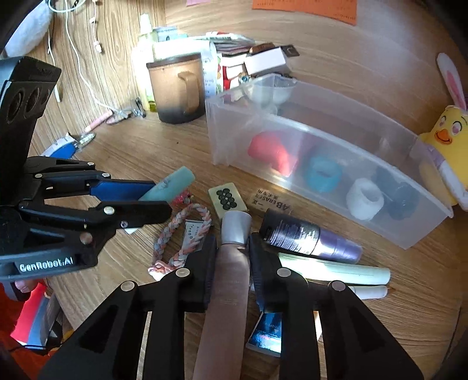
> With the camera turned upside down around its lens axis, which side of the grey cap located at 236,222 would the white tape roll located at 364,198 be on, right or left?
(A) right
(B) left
(B) left
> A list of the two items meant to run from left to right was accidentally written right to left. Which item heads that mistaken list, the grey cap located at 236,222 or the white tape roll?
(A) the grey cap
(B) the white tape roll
(B) the white tape roll
